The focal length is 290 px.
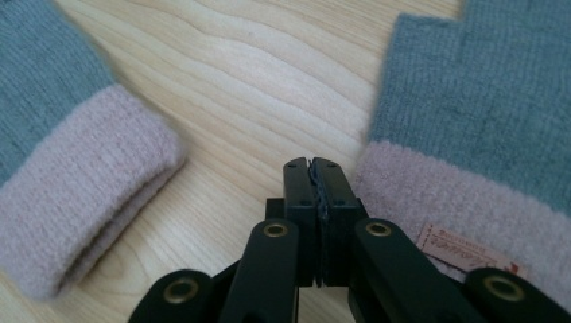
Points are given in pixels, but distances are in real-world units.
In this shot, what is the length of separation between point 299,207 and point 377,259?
2.4cm

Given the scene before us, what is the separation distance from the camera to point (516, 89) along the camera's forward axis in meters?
0.121

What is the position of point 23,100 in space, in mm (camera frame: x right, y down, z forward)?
(-123, -29, 137)

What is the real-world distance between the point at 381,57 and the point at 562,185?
0.087 meters

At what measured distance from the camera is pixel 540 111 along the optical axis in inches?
4.60

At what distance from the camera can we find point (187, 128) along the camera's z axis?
13.6 cm

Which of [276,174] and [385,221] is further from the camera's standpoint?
[276,174]

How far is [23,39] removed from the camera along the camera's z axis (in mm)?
152

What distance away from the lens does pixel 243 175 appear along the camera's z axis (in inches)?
4.98

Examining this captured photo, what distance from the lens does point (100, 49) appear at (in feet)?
0.506

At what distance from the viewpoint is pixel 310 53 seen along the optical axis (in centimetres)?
14.1

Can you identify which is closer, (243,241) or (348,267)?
(348,267)

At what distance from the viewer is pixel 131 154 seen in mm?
117

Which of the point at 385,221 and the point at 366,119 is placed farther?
the point at 366,119

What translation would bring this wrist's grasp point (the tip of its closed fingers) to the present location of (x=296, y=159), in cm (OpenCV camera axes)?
(-0.4, -0.9, 0.5)

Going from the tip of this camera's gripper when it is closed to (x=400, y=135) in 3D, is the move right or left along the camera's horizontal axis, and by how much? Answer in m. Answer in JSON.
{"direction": "right", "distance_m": 0.040}

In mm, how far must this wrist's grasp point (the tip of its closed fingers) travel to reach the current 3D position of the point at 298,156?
18

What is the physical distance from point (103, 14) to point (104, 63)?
0.141 feet

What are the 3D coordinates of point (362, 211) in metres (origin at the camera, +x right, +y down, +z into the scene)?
(0.022, 0.014, 0.082)

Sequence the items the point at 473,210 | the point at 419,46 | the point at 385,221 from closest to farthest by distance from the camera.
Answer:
the point at 385,221 < the point at 473,210 < the point at 419,46

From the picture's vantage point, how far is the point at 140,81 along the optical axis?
14.6cm

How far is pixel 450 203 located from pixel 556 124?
0.175 feet

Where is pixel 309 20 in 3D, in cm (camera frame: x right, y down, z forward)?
(1.2, -7.1, 14.6)

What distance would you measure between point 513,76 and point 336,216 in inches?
4.32

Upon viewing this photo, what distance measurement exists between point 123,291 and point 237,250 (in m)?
0.049

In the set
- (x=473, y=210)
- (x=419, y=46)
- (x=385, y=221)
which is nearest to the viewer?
(x=385, y=221)

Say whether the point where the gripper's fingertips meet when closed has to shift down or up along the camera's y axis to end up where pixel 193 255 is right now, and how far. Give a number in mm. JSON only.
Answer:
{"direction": "down", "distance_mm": 30}
